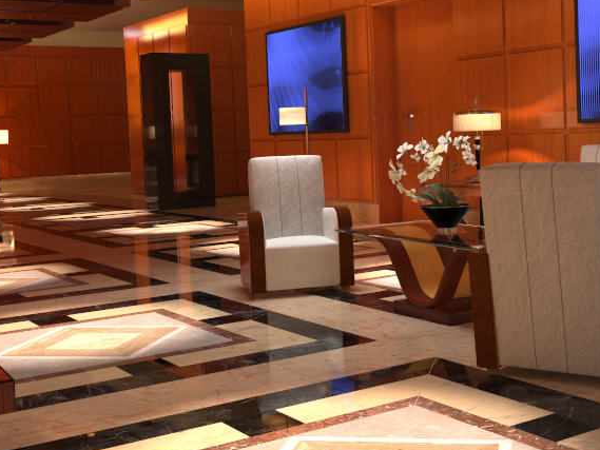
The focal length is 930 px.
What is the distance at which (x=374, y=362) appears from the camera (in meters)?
4.58

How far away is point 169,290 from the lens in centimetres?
711

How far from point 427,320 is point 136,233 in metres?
6.69

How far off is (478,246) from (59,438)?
233cm

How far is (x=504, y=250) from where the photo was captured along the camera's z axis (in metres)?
4.00

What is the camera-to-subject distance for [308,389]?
13.7 ft

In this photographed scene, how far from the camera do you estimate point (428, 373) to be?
4.31 metres

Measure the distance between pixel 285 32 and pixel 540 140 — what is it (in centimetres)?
500

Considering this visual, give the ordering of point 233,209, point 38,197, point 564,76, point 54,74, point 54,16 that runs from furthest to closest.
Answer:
point 54,74, point 38,197, point 54,16, point 233,209, point 564,76

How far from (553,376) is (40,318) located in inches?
138

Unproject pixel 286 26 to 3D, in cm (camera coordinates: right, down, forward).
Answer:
(-19, -272, 1278)

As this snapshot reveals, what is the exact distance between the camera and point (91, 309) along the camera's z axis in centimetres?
648

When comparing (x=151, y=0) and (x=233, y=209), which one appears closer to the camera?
(x=233, y=209)

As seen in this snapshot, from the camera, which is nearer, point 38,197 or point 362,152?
point 362,152

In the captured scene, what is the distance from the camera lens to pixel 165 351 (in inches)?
200

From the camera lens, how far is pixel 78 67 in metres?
26.0

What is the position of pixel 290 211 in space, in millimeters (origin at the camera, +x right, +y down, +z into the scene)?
(-66, -102, 6921)

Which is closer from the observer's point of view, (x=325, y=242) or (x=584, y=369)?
(x=584, y=369)

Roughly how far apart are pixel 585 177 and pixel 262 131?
10.2m

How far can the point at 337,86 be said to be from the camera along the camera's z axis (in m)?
11.7

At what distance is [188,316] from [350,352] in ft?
5.09

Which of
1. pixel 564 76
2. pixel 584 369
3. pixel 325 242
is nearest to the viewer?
pixel 584 369

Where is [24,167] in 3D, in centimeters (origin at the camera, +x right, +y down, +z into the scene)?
(-722, -155, 2547)
